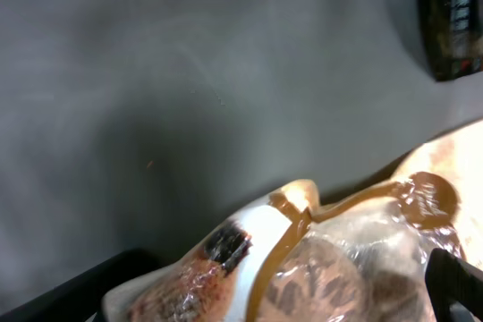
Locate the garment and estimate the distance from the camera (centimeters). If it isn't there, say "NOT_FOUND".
NOT_FOUND
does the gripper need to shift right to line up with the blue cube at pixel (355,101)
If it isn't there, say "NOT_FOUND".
NOT_FOUND
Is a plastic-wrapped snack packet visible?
Yes
